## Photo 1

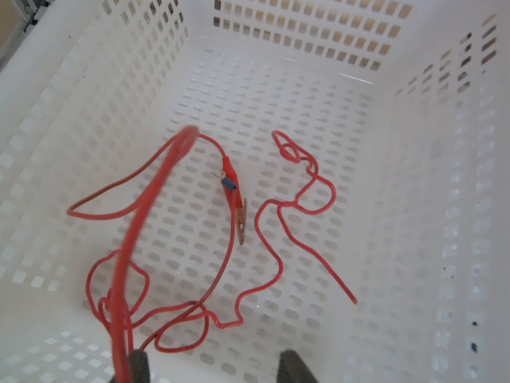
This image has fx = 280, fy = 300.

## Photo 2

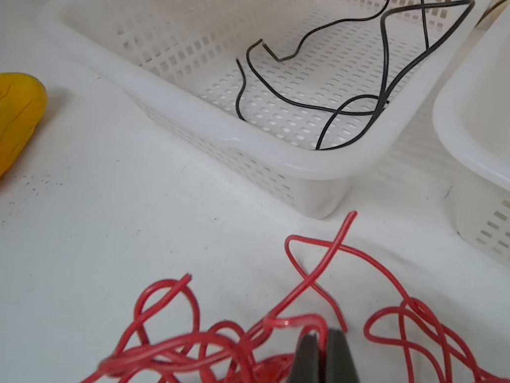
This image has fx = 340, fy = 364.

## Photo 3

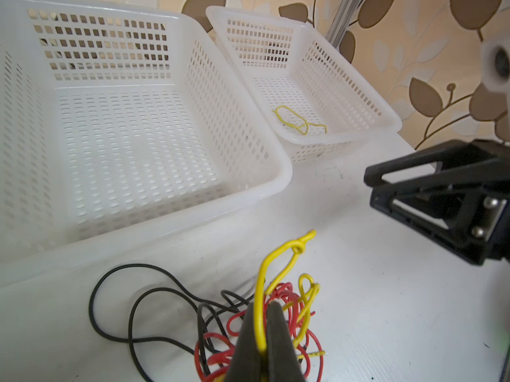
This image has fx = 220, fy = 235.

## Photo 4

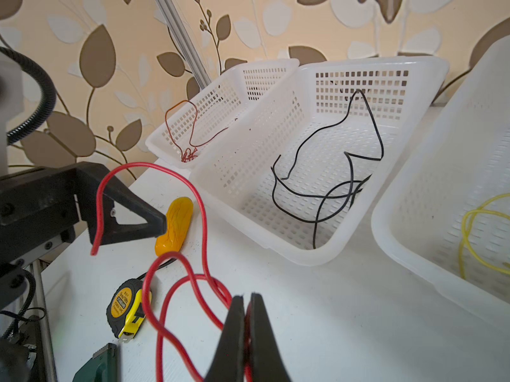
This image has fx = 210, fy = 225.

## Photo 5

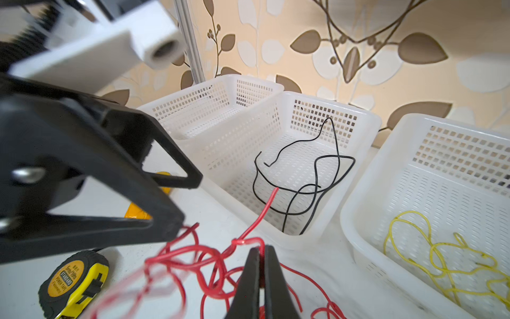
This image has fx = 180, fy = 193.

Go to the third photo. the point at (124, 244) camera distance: 6.1 inches
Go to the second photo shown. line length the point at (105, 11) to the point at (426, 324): 12.3 inches
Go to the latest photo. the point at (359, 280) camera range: 10.0 inches
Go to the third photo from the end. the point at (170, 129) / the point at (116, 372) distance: 11.4 inches
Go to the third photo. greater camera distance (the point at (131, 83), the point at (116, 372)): The point at (131, 83)
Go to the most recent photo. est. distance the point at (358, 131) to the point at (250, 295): 16.7 inches
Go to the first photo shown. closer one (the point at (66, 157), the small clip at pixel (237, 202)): The point at (66, 157)
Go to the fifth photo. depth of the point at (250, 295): 2.5 inches
